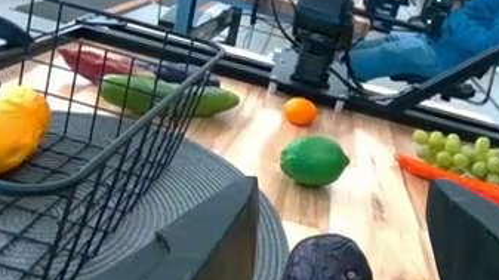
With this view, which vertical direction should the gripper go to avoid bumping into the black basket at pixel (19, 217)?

up

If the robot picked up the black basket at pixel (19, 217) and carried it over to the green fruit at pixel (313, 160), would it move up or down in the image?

up

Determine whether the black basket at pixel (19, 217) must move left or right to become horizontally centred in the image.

right

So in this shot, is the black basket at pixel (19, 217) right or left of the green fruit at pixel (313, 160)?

left

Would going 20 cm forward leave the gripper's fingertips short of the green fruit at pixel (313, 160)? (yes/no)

yes

